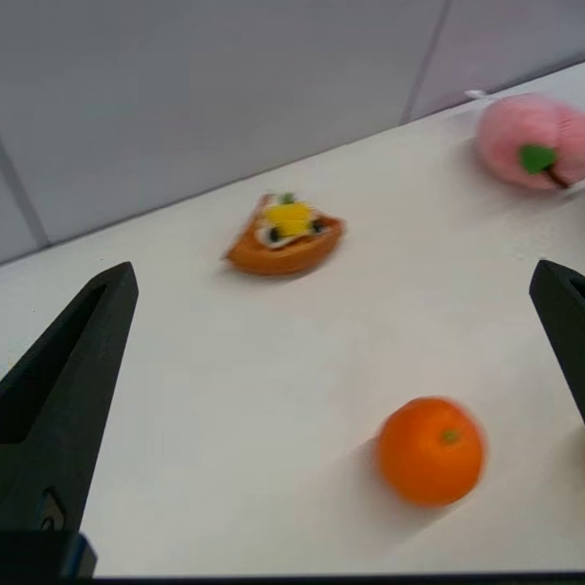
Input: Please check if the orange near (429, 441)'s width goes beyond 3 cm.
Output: yep
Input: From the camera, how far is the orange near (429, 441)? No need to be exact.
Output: about 35 cm
